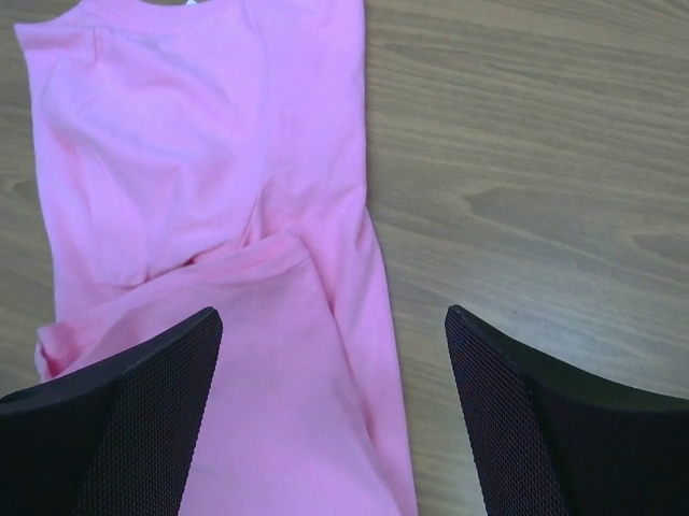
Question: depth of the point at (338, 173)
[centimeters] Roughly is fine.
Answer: 27 centimeters

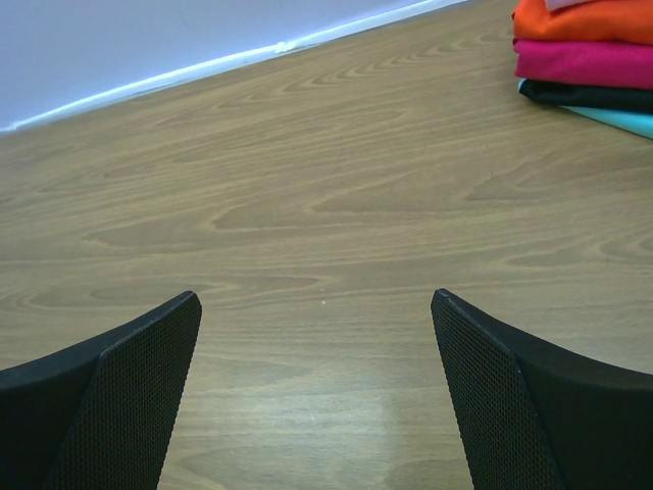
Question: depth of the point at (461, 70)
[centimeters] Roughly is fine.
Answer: 38 centimeters

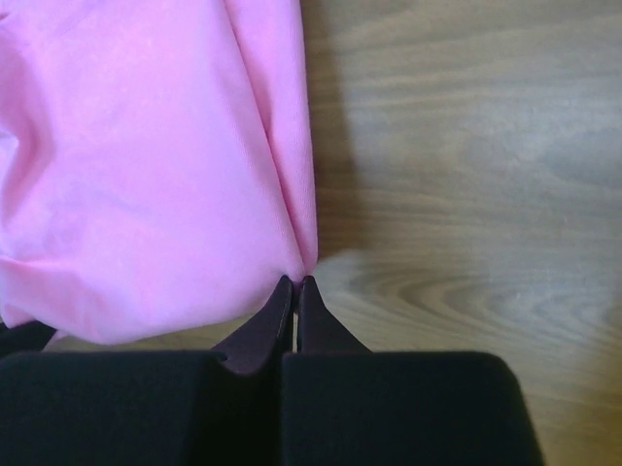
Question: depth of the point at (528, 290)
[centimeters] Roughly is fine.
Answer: 18 centimeters

